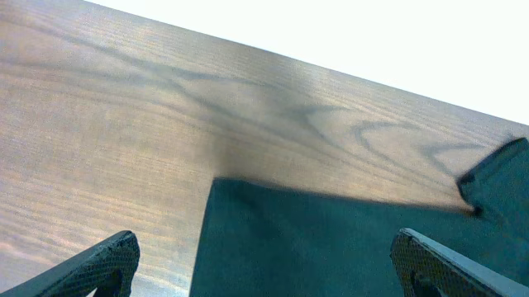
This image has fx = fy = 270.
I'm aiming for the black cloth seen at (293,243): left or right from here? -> Right
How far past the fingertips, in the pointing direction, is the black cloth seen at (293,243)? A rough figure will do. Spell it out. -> Seventeen centimetres
